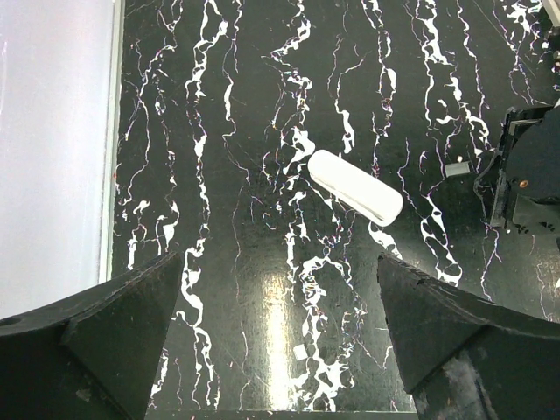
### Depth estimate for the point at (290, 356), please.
14.3 in.

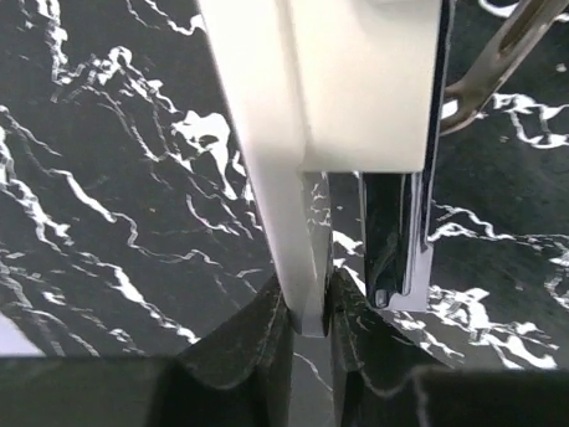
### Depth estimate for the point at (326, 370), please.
10.6 in.

